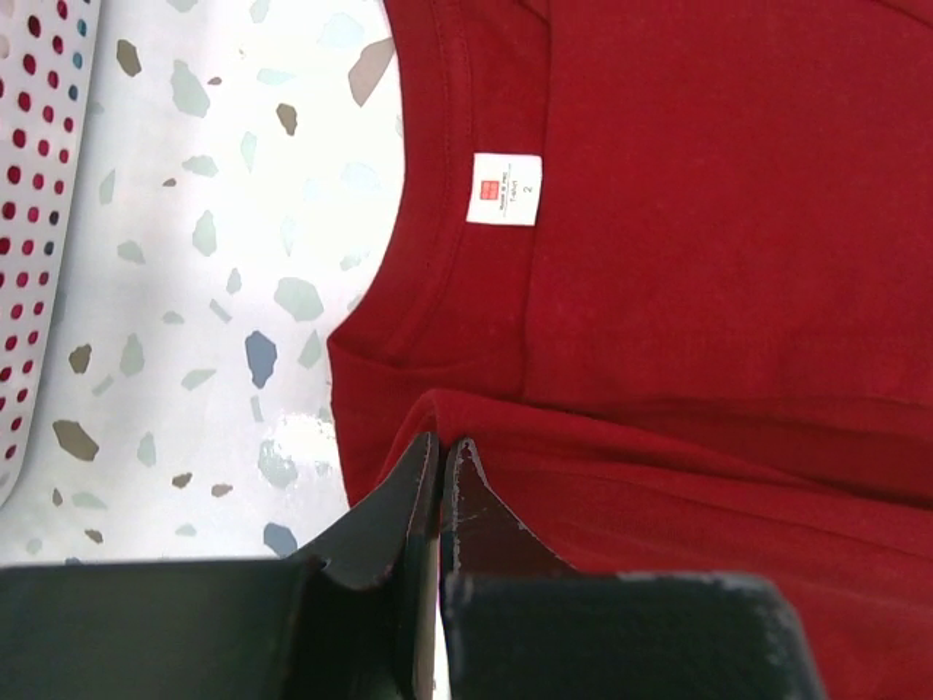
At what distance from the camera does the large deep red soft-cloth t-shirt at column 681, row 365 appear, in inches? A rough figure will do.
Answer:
~8in
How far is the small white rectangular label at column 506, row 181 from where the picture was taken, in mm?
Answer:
~206mm
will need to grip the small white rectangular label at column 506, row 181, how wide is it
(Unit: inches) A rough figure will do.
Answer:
~1in
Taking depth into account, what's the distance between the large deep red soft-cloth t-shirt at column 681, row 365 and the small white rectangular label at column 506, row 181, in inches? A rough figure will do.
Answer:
~4in
